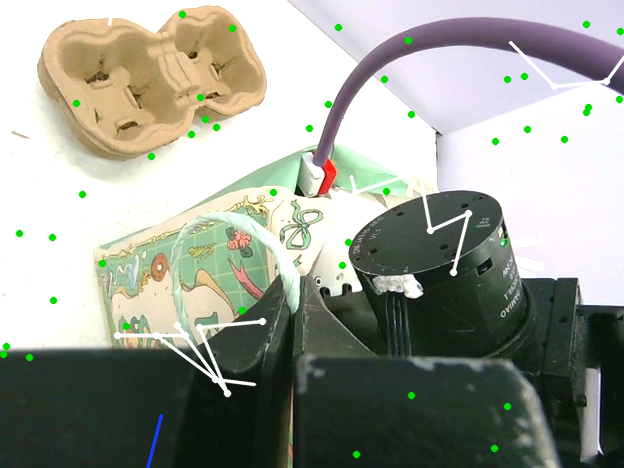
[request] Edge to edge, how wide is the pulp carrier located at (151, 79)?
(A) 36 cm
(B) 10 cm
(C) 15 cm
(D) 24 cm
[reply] B
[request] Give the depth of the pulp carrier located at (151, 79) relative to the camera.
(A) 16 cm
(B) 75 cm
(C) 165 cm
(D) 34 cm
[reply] D
